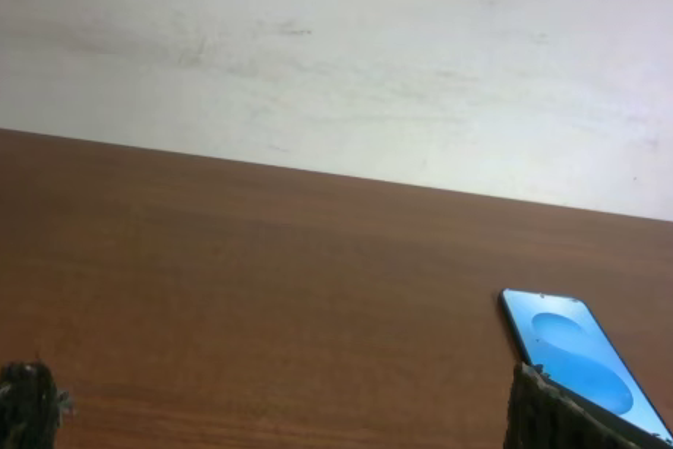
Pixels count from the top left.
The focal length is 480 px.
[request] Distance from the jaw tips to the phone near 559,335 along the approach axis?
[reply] Around 0.227 m to go.
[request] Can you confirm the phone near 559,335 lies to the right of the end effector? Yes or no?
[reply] yes
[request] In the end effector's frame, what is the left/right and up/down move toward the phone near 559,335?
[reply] The gripper should go 0.212 m to the right and 0.171 m down.
